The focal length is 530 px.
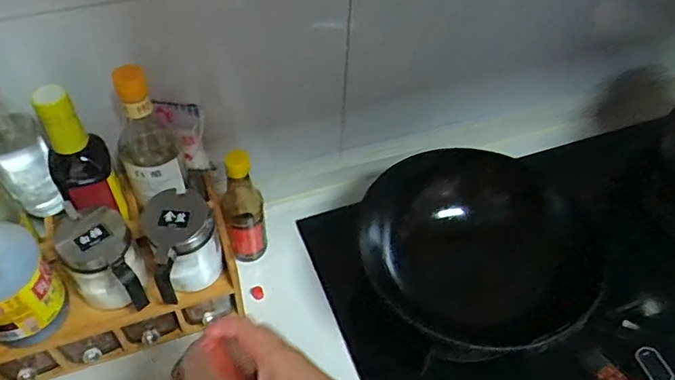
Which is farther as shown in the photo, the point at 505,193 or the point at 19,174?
the point at 505,193

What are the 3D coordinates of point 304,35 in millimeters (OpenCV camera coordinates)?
(-51, -241, 831)

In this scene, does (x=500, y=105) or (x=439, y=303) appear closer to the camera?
(x=439, y=303)

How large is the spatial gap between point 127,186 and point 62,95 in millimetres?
167

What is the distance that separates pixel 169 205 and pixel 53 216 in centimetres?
16.8

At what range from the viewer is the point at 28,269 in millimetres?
514

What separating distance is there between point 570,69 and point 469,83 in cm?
27.7

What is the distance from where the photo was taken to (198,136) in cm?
65.1

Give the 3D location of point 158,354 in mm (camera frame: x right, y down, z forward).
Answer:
(-230, 211, 681)

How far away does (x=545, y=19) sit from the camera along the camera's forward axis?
2.929ft

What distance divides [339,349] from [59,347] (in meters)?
0.332

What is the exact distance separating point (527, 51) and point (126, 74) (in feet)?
2.533

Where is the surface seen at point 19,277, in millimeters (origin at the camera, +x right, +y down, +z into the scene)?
(-302, 83, 504)

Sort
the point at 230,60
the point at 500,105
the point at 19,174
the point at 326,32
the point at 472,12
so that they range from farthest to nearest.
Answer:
the point at 500,105, the point at 472,12, the point at 230,60, the point at 326,32, the point at 19,174

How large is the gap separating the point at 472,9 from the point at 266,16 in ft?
1.420

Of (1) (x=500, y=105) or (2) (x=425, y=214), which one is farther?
(1) (x=500, y=105)

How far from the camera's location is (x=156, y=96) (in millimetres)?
670

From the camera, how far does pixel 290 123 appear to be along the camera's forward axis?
36.51 inches

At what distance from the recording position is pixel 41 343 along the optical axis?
0.598m

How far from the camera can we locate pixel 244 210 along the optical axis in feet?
2.344

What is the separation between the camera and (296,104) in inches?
35.54

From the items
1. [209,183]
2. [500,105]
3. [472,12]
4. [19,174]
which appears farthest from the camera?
[500,105]

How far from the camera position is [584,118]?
107.2cm
